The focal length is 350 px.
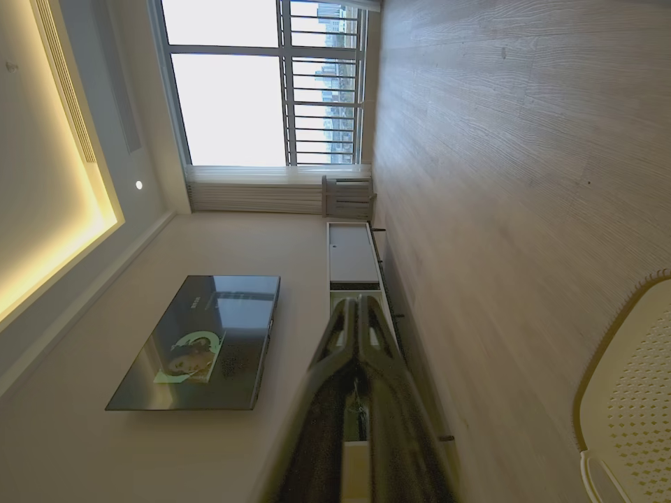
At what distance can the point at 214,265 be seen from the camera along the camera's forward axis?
3193mm

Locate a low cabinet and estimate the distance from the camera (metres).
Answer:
(349, 254), 2.492 metres

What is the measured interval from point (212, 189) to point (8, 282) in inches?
82.54

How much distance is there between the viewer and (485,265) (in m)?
1.111

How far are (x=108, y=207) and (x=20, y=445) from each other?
2229mm

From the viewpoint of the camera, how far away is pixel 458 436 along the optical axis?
1.385m

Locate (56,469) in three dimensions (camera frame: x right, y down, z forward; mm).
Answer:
(-1328, 1039, 1661)

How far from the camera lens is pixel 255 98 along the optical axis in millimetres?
4018

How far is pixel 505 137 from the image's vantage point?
3.156 feet

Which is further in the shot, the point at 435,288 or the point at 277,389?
the point at 277,389

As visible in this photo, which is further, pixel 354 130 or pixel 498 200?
pixel 354 130

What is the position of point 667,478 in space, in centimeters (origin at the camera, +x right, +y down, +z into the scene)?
(42.1, 28.9, 39.5)

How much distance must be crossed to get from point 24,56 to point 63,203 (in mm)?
1176

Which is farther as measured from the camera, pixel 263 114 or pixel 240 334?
pixel 263 114

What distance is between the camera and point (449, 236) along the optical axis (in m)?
1.442

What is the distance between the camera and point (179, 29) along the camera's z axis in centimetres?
378.8

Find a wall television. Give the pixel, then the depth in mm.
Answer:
(201, 342), 2200 mm

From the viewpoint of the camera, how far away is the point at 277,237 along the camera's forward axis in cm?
359.3

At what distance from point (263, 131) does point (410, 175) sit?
2.592 metres
